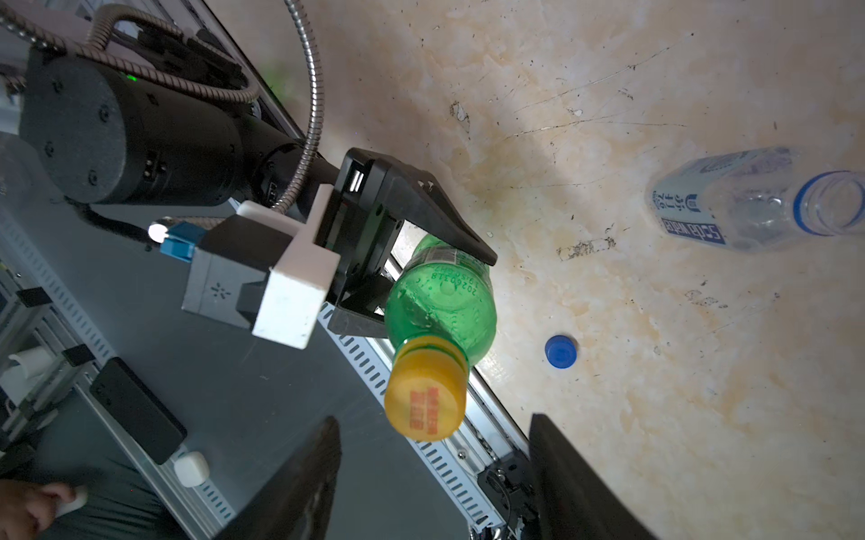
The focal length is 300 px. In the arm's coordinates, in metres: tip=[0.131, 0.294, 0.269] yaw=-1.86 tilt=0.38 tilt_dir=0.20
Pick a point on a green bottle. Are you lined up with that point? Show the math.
Green bottle: pixel (440, 300)
Going straight down, the gripper lands at: (442, 420)
Error right in the image ≈ -0.009 m
Error up in the image ≈ 0.028 m
Image right, in the arm's axes = (cos(yaw), sin(yaw)) = (cos(-1.86), sin(-1.86)) = (-0.285, -0.958)
Image up, in the arm's axes = (-sin(yaw), cos(yaw)) = (0.958, -0.285)
Move = error right · image right + error up · image up = -0.009 · (-0.285, -0.958) + 0.028 · (0.958, -0.285) = (0.029, 0.001) m
Goal = tip + move = (0.131, 0.294) + (0.029, 0.001) = (0.160, 0.295) m
Distance to move = √(0.029² + 0.001²) = 0.029 m
Lined up (within 0.02 m)? 0.029 ≥ 0.02, so no
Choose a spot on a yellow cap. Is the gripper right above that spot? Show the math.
Yellow cap: pixel (425, 397)
Going straight down, the gripper lands at: (442, 420)
Error right in the image ≈ -0.005 m
Error up in the image ≈ 0.008 m
Image right, in the arm's axes = (cos(yaw), sin(yaw)) = (cos(-1.86), sin(-1.86)) = (-0.285, -0.958)
Image up, in the arm's axes = (-sin(yaw), cos(yaw)) = (0.958, -0.285)
Move = error right · image right + error up · image up = -0.005 · (-0.285, -0.958) + 0.008 · (0.958, -0.285) = (0.009, 0.003) m
Goal = tip + move = (0.131, 0.294) + (0.009, 0.003) = (0.140, 0.297) m
Distance to move = √(0.009² + 0.003²) = 0.009 m
Lined up (within 0.02 m)? 0.009 < 0.02, so yes
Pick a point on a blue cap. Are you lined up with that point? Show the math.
Blue cap: pixel (560, 351)
Going straight down, the gripper lands at: (442, 420)
Error right in the image ≈ 0.092 m
Error up in the image ≈ -0.067 m (measured in the arm's xy plane; from this camera angle, the point appears above the landing spot)
Image right, in the arm's axes = (cos(yaw), sin(yaw)) = (cos(-1.86), sin(-1.86)) = (-0.285, -0.958)
Image up, in the arm's axes = (-sin(yaw), cos(yaw)) = (0.958, -0.285)
Move = error right · image right + error up · image up = 0.092 · (-0.285, -0.958) + (-0.067) · (0.958, -0.285) = (-0.090, -0.069) m
Goal = tip + move = (0.131, 0.294) + (-0.090, -0.069) = (0.041, 0.225) m
Distance to move = √((-0.090)² + (-0.069)²) = 0.113 m
Lined up (within 0.02 m)? 0.113 ≥ 0.02, so no
